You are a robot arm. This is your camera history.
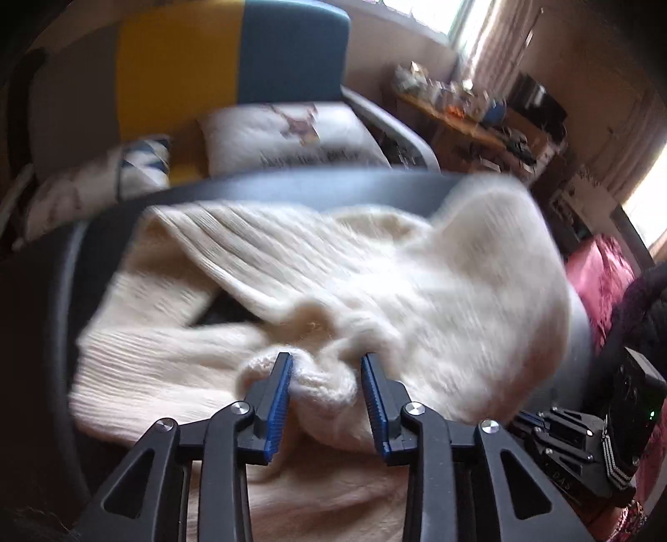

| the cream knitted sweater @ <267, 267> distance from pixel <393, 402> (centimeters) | 17 |
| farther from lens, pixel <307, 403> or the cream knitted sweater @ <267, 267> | cream knitted sweater @ <267, 267> |
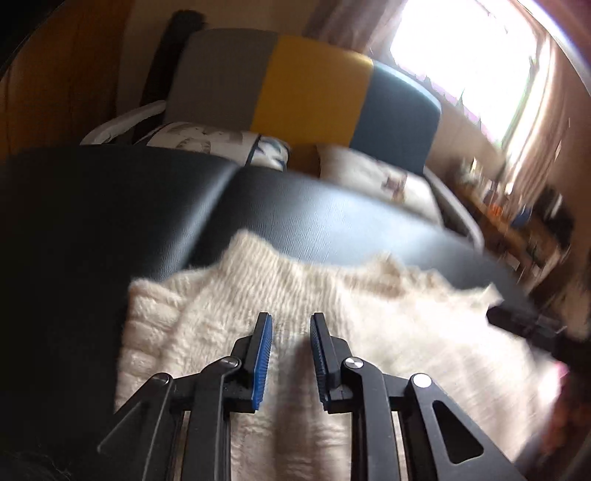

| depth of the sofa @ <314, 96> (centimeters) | 68 |
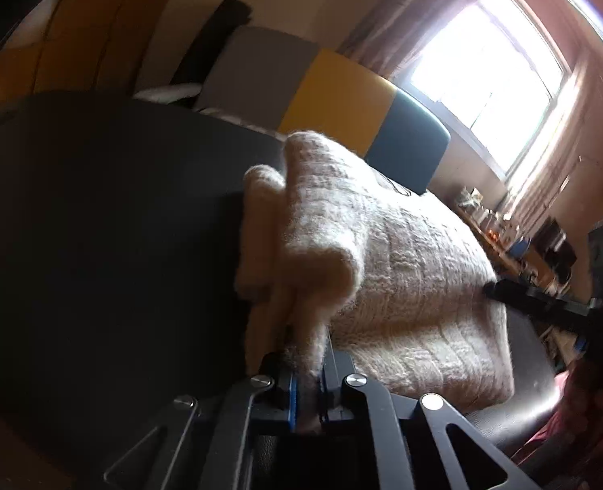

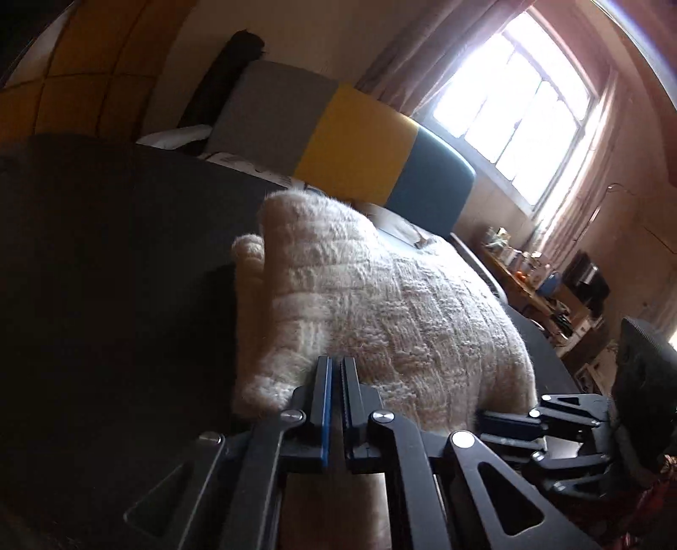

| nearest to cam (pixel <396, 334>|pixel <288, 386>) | pixel <288, 386> |
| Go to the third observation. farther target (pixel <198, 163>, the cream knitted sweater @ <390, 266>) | pixel <198, 163> |
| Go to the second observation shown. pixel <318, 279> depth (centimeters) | 15 |
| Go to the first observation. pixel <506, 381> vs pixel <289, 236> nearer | pixel <506, 381> |
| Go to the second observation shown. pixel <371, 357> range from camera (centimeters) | 12 |
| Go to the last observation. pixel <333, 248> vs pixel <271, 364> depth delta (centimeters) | 5 |
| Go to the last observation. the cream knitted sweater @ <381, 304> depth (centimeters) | 15 |
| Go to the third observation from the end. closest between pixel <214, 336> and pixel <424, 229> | pixel <214, 336> |
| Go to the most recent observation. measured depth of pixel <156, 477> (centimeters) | 7 |
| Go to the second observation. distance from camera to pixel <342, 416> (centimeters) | 9 |
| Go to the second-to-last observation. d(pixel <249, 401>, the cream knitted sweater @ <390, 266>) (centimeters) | 9 |
